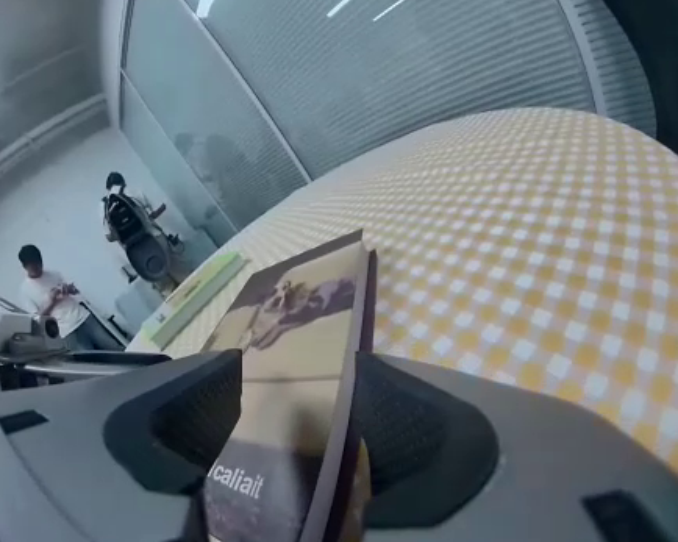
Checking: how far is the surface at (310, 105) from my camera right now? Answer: 772 millimetres
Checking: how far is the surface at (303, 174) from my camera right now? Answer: 1046 millimetres
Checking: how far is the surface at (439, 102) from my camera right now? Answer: 587 millimetres
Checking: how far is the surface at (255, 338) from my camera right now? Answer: 178 millimetres
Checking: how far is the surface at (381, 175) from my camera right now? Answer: 443 millimetres
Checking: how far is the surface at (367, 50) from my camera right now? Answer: 547 millimetres
